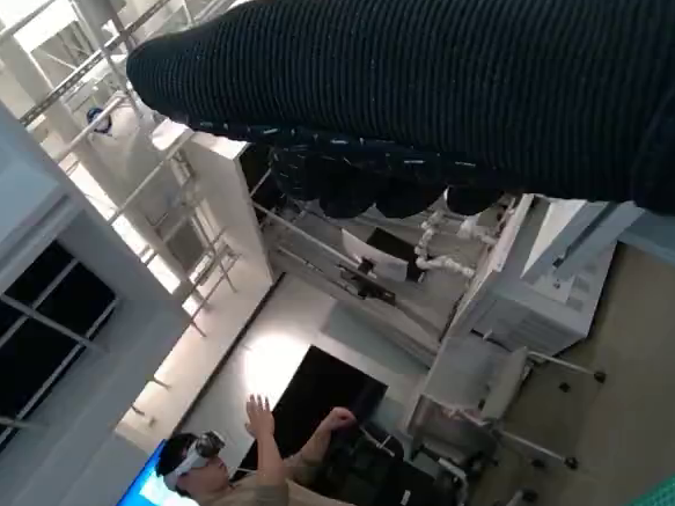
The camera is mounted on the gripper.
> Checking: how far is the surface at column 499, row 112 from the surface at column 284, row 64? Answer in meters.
0.035 m
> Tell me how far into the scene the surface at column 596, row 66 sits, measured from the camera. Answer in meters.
0.059 m
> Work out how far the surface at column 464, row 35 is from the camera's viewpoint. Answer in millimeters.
66 mm
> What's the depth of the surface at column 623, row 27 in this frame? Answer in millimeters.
57 mm
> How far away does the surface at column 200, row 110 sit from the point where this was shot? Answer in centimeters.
8.7 cm
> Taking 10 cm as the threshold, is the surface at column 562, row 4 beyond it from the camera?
no
